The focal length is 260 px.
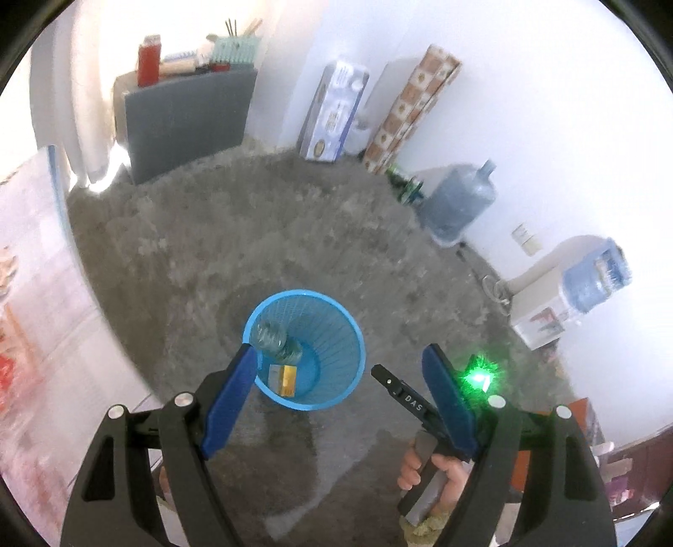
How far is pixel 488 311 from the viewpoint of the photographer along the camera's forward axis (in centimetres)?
109.8

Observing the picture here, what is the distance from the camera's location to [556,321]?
94.5 cm

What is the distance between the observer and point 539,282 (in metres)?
1.087

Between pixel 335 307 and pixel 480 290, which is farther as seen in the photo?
pixel 480 290

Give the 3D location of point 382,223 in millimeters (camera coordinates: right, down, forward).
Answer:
(204, -262, 1089)

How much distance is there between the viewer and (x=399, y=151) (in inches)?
48.01

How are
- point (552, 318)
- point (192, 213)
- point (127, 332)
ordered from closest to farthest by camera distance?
point (127, 332), point (192, 213), point (552, 318)

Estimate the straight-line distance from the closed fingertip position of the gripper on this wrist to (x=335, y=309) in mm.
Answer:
427

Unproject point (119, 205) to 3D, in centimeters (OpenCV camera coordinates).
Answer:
(-76.2, -27.8, 64.8)

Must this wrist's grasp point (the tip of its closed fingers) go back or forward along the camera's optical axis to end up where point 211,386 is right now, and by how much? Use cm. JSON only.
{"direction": "back", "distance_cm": 5.0}

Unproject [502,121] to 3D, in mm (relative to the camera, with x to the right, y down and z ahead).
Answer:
(773, -745, 829)

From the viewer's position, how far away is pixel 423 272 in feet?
3.392

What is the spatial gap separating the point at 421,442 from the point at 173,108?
106.9cm

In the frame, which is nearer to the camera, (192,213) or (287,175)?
(192,213)

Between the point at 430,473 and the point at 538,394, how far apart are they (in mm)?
1360

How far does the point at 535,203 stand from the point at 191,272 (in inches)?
58.36

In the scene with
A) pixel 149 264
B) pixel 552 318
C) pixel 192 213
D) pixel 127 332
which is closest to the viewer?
pixel 127 332

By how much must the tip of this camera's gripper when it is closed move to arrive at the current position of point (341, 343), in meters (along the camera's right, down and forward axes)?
(0.014, 0.098, 0.432)

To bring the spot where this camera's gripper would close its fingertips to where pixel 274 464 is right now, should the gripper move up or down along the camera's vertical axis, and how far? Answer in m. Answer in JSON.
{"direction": "down", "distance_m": 0.410}

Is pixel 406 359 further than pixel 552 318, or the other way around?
pixel 552 318

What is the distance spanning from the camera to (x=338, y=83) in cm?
83.0

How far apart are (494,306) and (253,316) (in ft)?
3.839

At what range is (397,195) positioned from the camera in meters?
1.258

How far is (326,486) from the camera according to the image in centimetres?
52.3

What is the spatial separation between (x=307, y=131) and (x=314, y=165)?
169mm

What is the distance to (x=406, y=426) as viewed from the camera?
2.239 feet

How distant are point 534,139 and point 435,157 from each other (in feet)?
1.770
